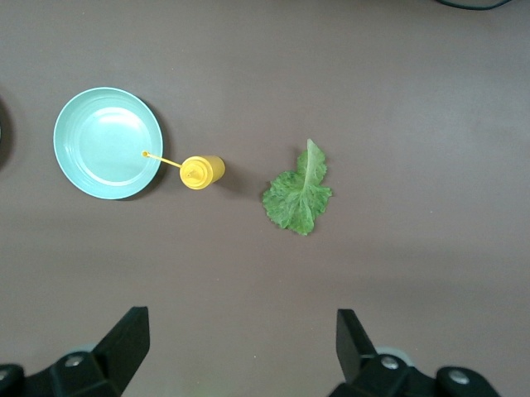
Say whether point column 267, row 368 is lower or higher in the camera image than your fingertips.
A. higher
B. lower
B.
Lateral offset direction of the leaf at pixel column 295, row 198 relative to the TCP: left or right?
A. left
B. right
B.
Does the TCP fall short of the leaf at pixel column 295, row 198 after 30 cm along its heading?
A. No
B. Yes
B.
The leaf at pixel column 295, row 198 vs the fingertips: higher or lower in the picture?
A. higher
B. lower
A.
